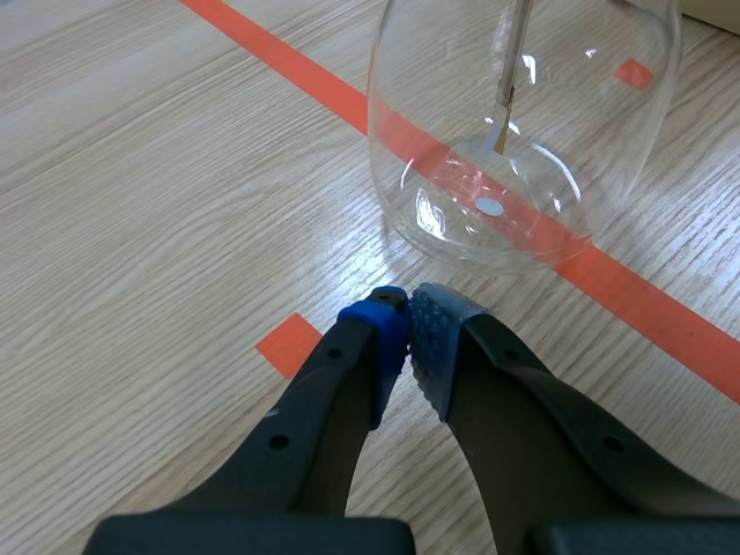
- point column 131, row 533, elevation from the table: 99 millimetres.
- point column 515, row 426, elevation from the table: 63 millimetres.
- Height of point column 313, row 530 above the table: 97 millimetres.
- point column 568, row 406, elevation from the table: 72 millimetres.
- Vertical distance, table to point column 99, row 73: 0 millimetres.
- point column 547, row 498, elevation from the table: 65 millimetres.
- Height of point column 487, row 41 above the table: 0 millimetres.
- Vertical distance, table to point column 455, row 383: 45 millimetres.
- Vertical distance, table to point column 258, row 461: 81 millimetres.
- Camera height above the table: 147 millimetres.
